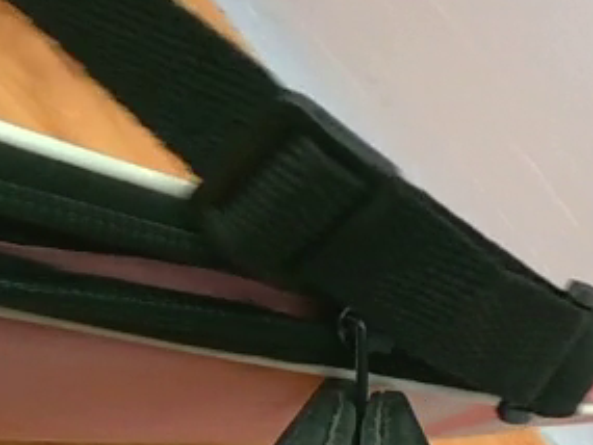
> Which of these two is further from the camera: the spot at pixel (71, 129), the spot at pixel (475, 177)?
the spot at pixel (475, 177)
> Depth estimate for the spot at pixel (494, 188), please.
Estimated at 51.0 cm.
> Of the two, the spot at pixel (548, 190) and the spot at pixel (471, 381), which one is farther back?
Looks like the spot at pixel (548, 190).
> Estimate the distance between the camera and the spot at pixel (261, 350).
I'd say 12.9 cm.
